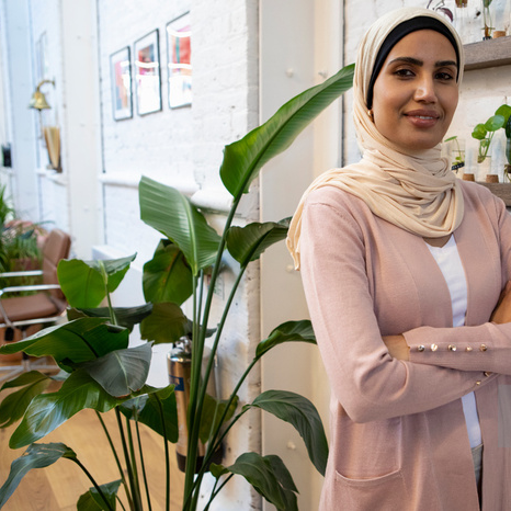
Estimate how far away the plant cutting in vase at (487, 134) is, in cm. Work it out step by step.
Opposite edges: (503, 115), (477, 162)
Actual size ~ 14.4 cm
Size in pixels = sqrt((503 - 477)**2 + (162 - 115)**2) = 54 px
Focal length ~ 580 px
Depth = focal length * actual size / size in pixels = 580 * 14.4 / 54 = 154.7 cm
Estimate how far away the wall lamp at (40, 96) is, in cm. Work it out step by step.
Opposite edges: (44, 79), (39, 111)
Actual size ~ 31.6 cm
Size in pixels = sqrt((44 - 39)**2 + (111 - 79)**2) = 32 px
Depth = focal length * actual size / size in pixels = 580 * 31.6 / 32 = 572.8 cm
